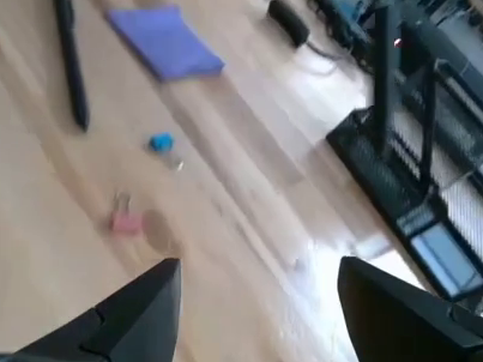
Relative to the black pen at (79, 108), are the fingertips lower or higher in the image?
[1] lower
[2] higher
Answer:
1
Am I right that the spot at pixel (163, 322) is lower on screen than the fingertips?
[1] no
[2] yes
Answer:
2
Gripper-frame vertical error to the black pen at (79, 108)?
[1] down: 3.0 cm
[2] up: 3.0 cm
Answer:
2
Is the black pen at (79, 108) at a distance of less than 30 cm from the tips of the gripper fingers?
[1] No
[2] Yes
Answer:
2
